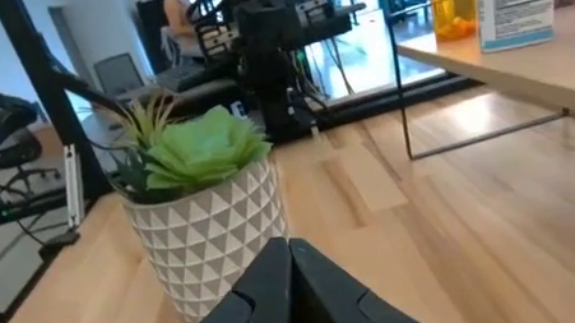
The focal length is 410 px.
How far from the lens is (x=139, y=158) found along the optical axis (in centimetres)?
32.4

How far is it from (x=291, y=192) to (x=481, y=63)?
0.940 ft

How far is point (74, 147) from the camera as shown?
2.333ft

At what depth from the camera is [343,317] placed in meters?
0.065

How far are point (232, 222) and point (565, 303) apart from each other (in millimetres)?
237

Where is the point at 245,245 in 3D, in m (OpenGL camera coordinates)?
(-0.034, -0.067, -0.324)

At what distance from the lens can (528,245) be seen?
0.352 meters

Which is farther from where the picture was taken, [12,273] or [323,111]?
[323,111]

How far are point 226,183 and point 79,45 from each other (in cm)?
479.5

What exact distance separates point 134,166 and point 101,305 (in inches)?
7.72

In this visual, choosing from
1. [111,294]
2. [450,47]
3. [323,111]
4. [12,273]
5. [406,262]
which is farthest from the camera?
[323,111]

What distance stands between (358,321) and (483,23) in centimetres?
34.3

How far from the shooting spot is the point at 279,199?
0.370 meters

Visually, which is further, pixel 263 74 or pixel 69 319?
pixel 263 74

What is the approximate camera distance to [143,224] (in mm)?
316

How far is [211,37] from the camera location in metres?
0.542

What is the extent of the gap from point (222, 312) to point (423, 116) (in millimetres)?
664

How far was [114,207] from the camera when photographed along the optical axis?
681 mm

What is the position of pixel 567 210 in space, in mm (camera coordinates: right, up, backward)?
(245, -43, -383)

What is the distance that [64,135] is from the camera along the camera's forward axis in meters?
0.705

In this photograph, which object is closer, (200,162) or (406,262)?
(200,162)

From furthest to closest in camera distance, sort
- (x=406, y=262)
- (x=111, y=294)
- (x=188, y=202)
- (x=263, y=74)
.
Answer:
(x=263, y=74) → (x=111, y=294) → (x=406, y=262) → (x=188, y=202)

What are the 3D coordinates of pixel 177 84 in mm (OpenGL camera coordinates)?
(-323, 223, -1205)
